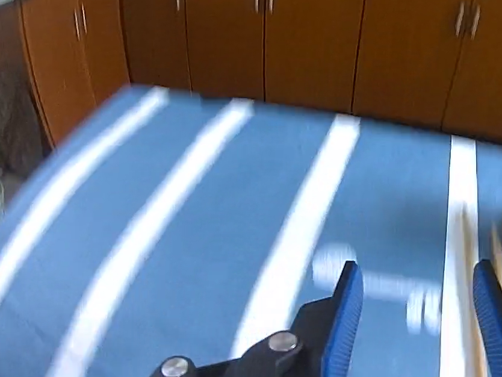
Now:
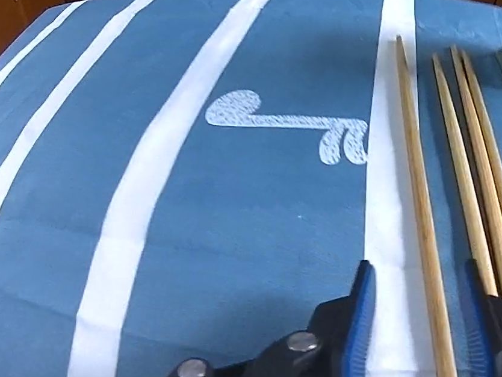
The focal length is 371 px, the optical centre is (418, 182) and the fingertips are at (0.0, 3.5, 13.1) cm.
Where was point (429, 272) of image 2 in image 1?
out of view
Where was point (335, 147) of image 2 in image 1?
[418, 311]
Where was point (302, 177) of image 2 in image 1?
[394, 337]
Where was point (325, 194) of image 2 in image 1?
[412, 351]
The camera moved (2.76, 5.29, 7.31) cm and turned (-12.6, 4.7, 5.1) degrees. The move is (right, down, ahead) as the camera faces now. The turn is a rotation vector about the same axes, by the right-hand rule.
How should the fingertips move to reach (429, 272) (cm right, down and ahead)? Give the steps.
In image 1: out of view, so can't triangulate
Depth ≈ 15.1 cm
Right of the camera = (x - centre x) × depth / focal length = (429 - 418) × 15.1 / 371 = 0.4 cm
Down from the camera = (y - centre y) × depth / focal length = (272 - 182) × 15.1 / 371 = 3.7 cm
From the fingertips = (right, down, depth) - fingertips = (0.4, 3.7, 15.1) - (0.0, 3.5, 13.1) = (0.4, 0.2, 2.0) cm
Is that point where the fingertips would close? no
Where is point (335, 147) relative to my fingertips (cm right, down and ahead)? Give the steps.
In image 1: (418, 311)
Lens distortion: too large to triangulate
Depth ≈ 19.0 cm
Right of the camera = (x - centre x) × depth / focal length = (335 - 418) × 19.0 / 371 = -4.3 cm
Down from the camera = (y - centre y) × depth / focal length = (147 - 182) × 19.0 / 371 = -1.8 cm
From the fingertips = (right, down, depth) - fingertips = (-4.3, -1.8, 19.0) - (0.0, 3.5, 13.1) = (-4.3, -5.3, 5.9) cm
Is that point where the fingertips would close? no
